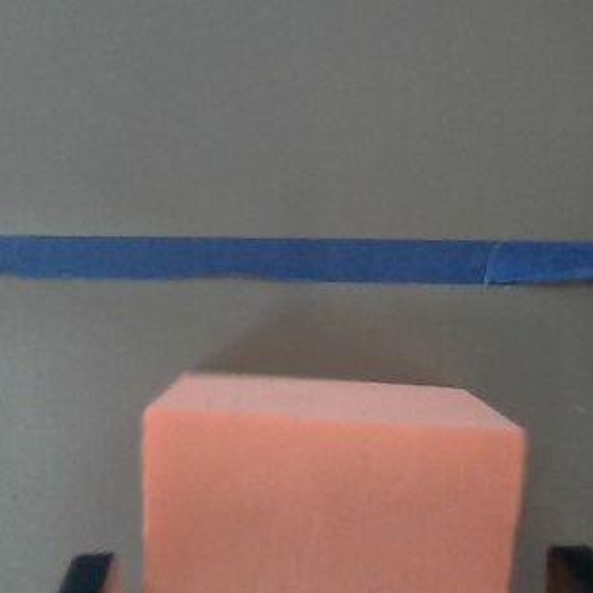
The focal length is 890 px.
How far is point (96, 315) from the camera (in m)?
0.20
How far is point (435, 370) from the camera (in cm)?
19.6
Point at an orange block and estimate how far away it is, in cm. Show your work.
Pixel: (328, 517)
Opposite edges: (145, 546), (510, 566)
Size in pixels = sqrt((510 - 145)**2 + (566 - 546)**2) = 366 px
Physical size ~ 5.7 cm
Depth = focal length * physical size / size in pixels = 890 * 5.7 / 366 = 13.9 cm
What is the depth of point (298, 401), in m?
0.16
